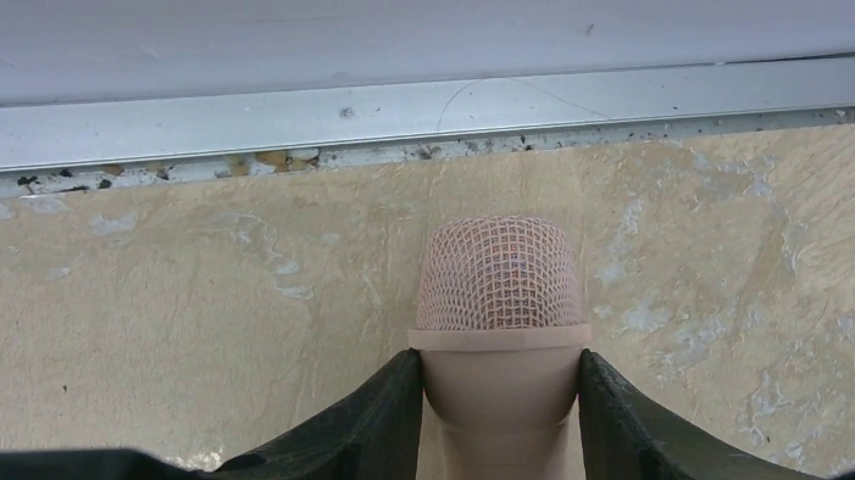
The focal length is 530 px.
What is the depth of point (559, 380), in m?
0.127
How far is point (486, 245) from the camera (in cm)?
12.4
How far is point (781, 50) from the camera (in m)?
0.218
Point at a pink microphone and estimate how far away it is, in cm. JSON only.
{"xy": [501, 334], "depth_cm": 11.7}
